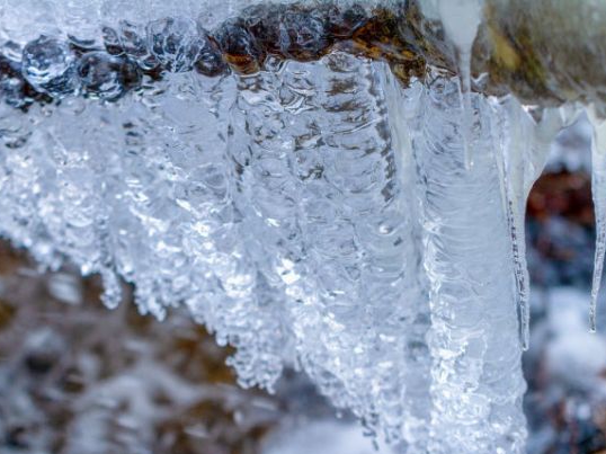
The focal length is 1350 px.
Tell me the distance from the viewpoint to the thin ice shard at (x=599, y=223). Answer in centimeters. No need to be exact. 60 centimeters
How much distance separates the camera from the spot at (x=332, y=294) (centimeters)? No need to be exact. 73 centimeters
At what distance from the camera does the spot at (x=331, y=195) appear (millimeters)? 672 millimeters
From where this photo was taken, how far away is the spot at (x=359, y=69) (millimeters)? 612 millimeters
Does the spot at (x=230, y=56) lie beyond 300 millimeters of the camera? yep
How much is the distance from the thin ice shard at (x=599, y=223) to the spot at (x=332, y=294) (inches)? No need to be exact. 7 inches
